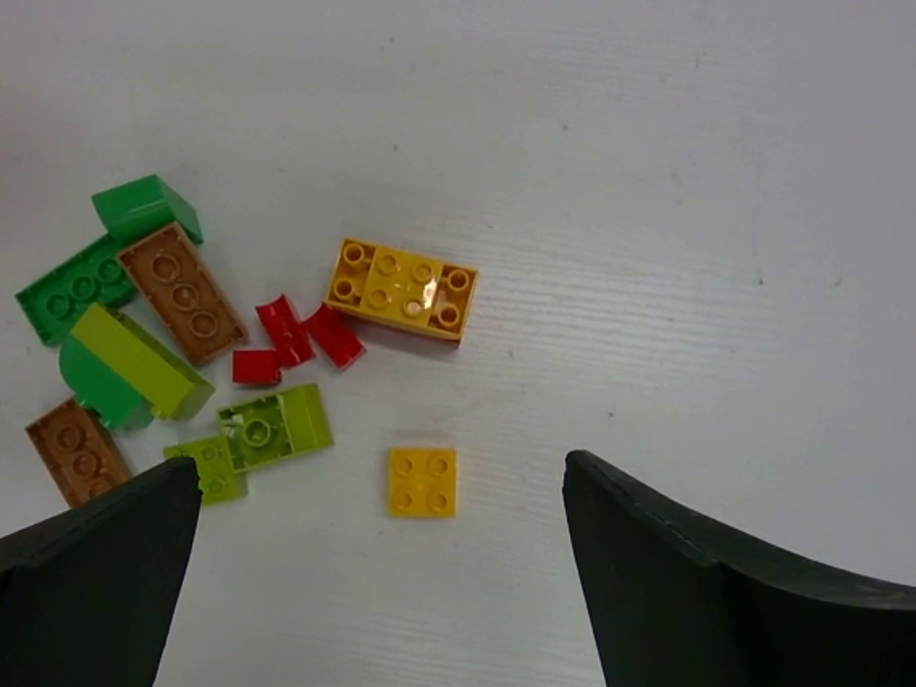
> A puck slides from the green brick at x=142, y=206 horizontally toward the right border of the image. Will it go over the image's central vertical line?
Yes
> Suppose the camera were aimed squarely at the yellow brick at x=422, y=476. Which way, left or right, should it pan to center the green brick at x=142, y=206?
Left
